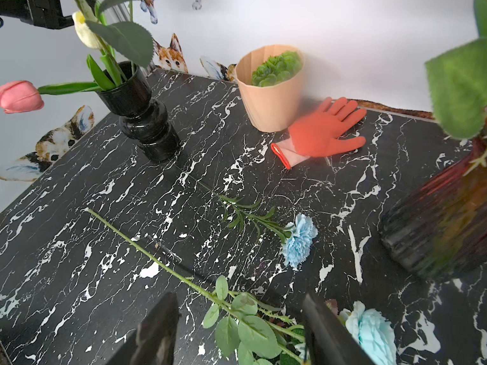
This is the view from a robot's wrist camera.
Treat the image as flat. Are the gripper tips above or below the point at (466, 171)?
below
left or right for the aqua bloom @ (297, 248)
right
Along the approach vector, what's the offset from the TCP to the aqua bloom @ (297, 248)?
roughly 6.5 inches
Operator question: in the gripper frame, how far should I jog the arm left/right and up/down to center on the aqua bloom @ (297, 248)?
3.0 inches right, 4.8 inches down
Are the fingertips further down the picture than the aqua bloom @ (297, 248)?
yes
